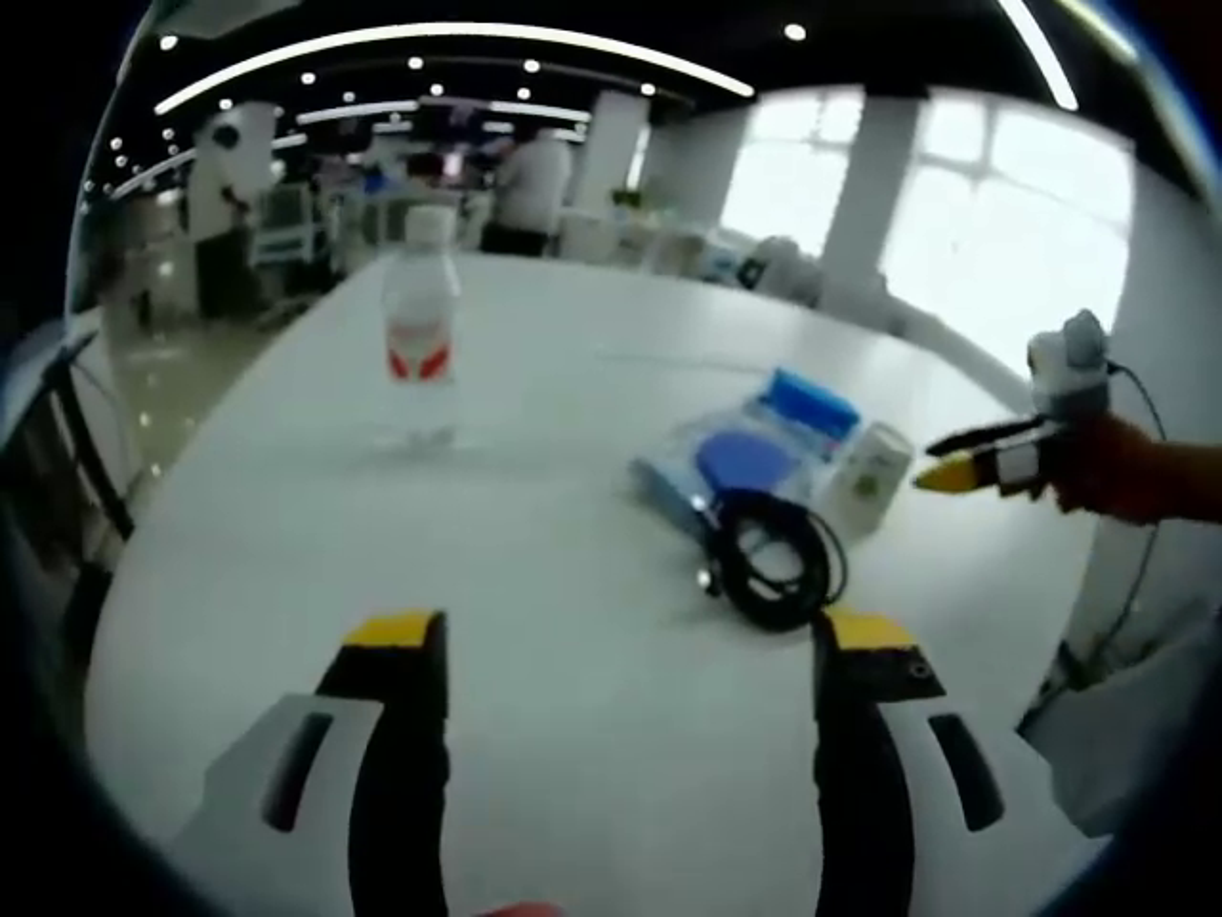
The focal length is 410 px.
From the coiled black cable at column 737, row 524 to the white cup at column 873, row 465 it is 136 mm.
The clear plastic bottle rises 165 mm from the tabletop.
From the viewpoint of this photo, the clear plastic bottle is 213 mm away.
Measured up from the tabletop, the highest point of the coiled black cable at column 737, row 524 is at 30 mm.
